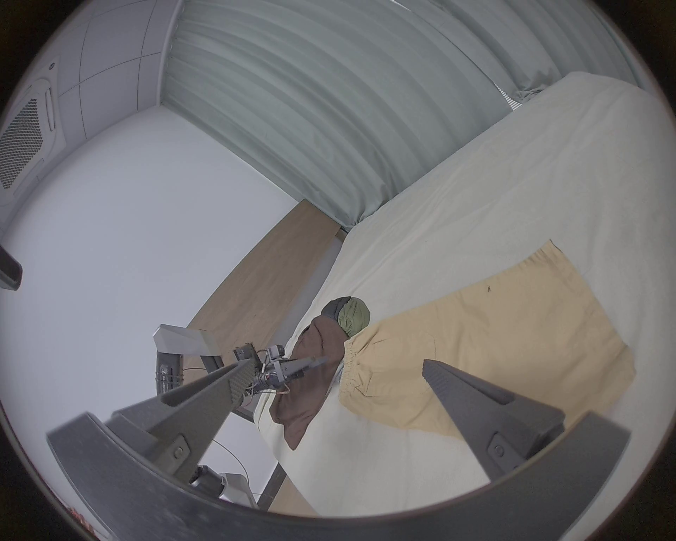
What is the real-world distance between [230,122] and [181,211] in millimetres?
838

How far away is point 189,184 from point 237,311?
1003 millimetres

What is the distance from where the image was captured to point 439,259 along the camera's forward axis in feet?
1.442

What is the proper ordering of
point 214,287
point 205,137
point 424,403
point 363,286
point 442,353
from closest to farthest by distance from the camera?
point 424,403 < point 442,353 < point 363,286 < point 214,287 < point 205,137

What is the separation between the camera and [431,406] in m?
0.215

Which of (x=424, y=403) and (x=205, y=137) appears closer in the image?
(x=424, y=403)

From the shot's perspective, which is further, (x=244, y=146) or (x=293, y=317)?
(x=244, y=146)

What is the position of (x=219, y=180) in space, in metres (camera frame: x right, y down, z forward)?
(-0.902, -0.694, 1.163)

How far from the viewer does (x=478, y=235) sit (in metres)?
0.367

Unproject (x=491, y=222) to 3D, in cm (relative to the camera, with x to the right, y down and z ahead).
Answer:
(37.0, -11.7, 34.8)

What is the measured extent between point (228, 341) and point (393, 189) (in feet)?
4.457

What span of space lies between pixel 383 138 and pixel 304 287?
1.058 metres

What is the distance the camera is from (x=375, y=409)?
0.904 ft

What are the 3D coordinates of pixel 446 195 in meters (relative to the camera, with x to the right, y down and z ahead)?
(0.419, -0.290, 0.608)

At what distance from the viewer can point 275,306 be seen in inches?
39.81

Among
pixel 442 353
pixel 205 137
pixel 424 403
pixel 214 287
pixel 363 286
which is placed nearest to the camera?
pixel 424 403

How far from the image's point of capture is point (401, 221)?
31.51 inches

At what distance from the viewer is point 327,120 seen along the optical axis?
0.945 m

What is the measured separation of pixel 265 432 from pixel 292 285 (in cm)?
79.1

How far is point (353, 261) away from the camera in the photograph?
0.970 m

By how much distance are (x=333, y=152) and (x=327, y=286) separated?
0.897m

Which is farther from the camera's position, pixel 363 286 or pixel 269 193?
pixel 269 193

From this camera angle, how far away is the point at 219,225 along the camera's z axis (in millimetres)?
1058
